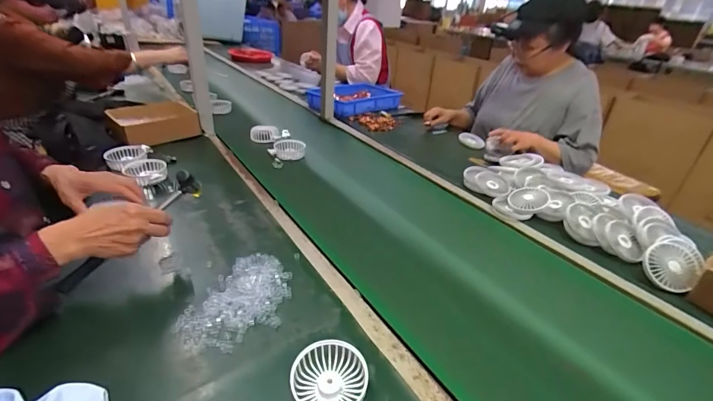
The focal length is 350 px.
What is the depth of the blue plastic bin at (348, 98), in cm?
150.4
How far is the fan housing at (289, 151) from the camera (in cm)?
103.3
